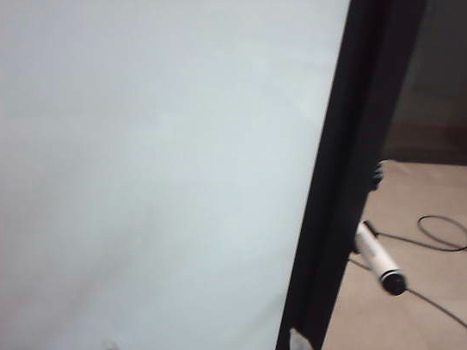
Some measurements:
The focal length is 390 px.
A gripper closing on the pen at (379, 258) needs an opening of about 16 mm.
From the lens, the pen at (379, 258) is about 256 mm away.
